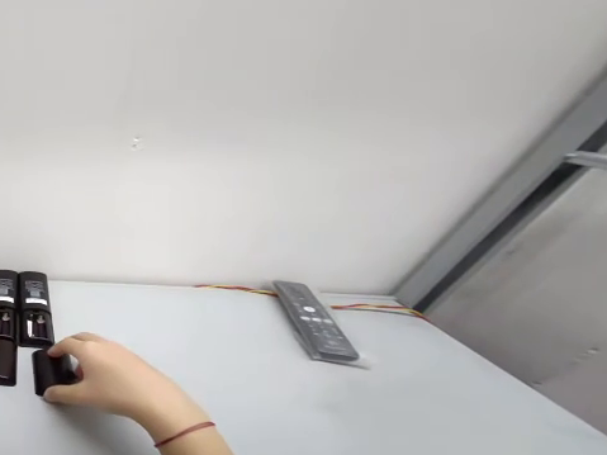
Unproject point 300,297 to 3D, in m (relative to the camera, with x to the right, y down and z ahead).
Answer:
(0.004, 0.127, 0.686)

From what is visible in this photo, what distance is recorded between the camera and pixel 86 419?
34.5cm

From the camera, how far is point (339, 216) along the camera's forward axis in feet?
2.392

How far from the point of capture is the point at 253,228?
68.1 cm

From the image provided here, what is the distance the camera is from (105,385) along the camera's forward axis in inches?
12.28

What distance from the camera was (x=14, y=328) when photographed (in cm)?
38.9

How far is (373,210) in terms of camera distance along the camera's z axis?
2.451 ft

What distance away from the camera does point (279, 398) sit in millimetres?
527

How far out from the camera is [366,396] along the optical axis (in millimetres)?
565

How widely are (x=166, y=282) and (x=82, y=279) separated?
5.01 inches

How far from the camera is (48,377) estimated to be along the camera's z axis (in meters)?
0.360

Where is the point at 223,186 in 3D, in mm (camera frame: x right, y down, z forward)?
(-81, -74, 636)

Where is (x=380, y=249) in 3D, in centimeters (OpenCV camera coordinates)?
(9.3, 4.1, 77.4)
